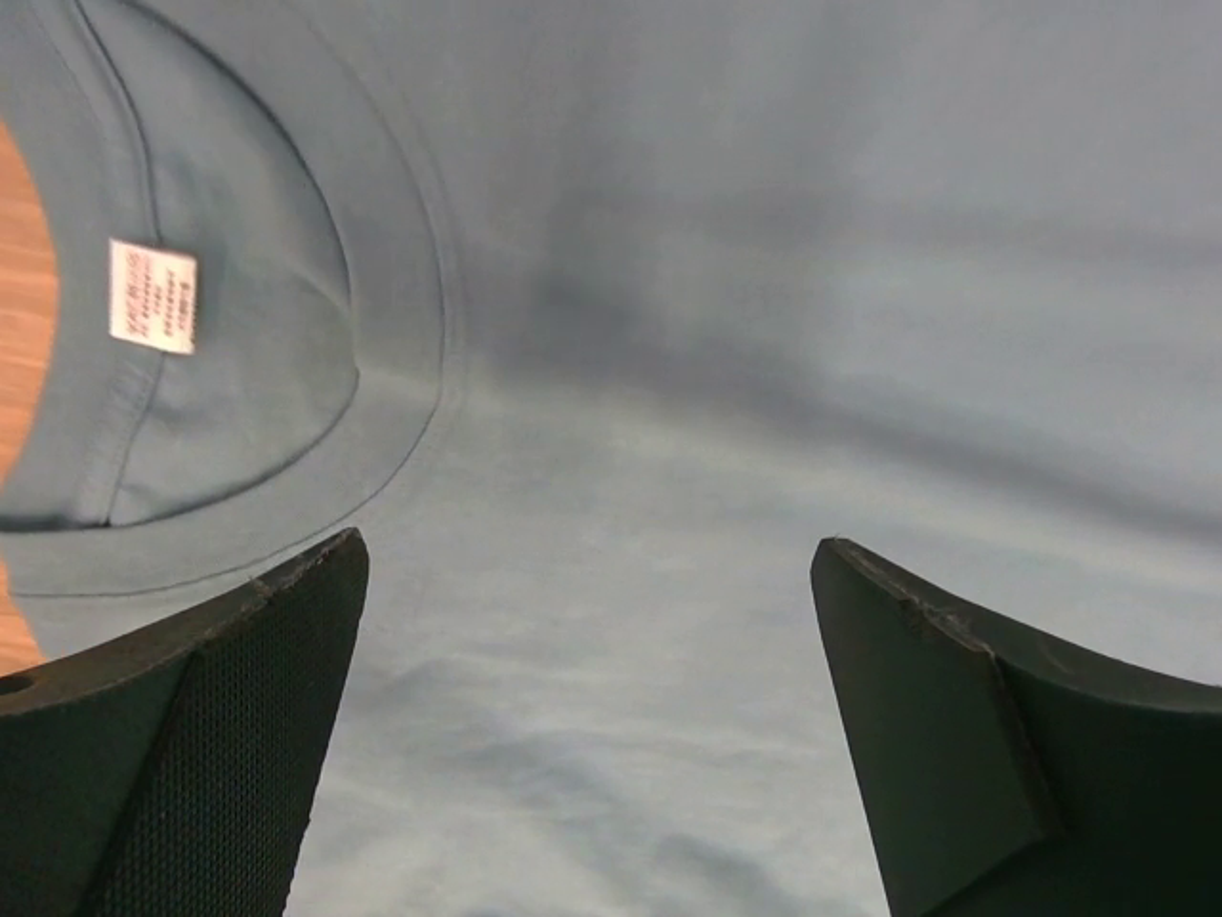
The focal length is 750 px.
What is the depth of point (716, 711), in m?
0.252
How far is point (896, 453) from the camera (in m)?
0.221
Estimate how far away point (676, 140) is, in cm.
18.6
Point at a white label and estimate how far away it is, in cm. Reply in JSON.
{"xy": [149, 277], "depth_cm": 19.2}
